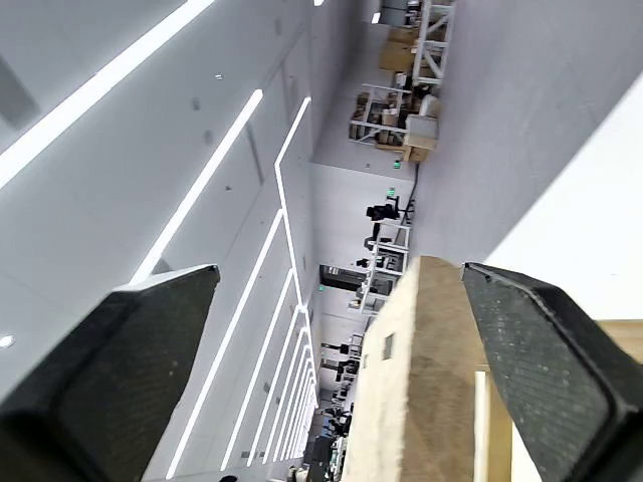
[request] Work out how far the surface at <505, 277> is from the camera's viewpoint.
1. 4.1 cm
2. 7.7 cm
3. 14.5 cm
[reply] 2. 7.7 cm
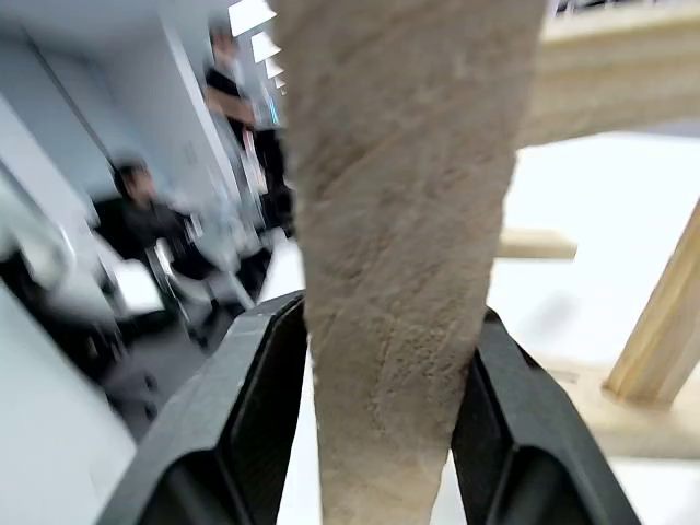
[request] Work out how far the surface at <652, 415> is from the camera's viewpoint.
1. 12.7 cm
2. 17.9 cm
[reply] 1. 12.7 cm
